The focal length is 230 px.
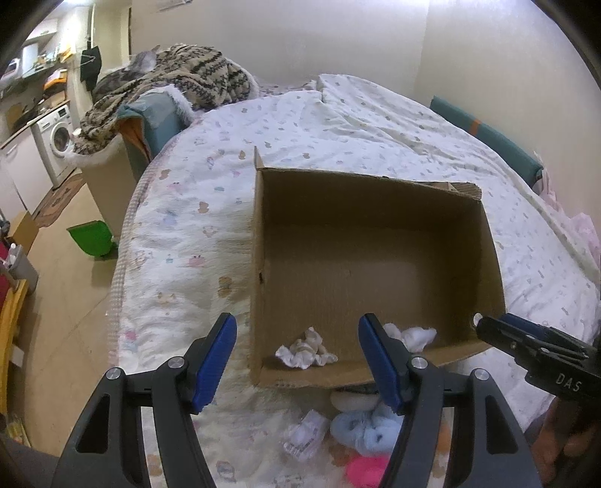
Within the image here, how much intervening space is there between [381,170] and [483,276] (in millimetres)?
405

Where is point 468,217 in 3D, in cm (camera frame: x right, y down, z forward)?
(23.5, -5.2, 25.2)

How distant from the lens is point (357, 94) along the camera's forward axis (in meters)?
1.03

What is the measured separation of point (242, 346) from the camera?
0.24 metres

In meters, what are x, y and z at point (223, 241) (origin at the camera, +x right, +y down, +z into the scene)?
(-0.106, -0.020, 0.322)

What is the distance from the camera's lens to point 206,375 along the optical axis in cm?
7.4

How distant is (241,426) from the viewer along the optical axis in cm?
17.5

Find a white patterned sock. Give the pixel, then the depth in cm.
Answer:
[305, 437], 16.6 cm

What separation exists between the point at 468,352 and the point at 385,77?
6.126ft

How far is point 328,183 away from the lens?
217 millimetres

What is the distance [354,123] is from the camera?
752 mm

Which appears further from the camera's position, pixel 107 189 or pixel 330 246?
pixel 107 189

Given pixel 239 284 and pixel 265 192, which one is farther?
pixel 239 284

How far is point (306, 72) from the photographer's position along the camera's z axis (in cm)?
121.9

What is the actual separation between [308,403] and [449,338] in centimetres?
21.3

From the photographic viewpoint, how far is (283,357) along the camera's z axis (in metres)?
0.20

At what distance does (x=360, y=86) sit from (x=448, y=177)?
0.85m

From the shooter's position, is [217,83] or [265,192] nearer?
[265,192]
